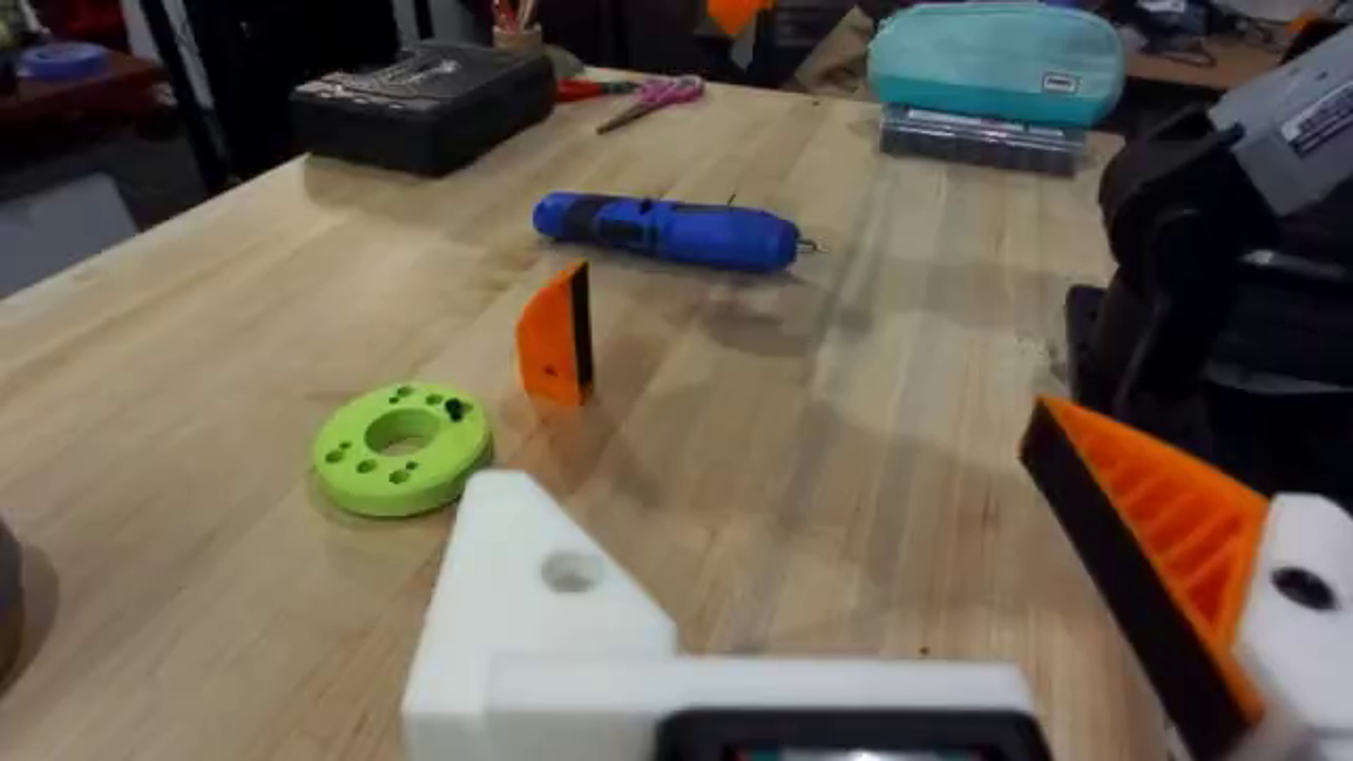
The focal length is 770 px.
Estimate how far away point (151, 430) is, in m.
0.429
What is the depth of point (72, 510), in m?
0.380
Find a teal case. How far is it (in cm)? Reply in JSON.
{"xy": [1017, 62], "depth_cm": 72.5}
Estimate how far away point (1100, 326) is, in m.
0.447
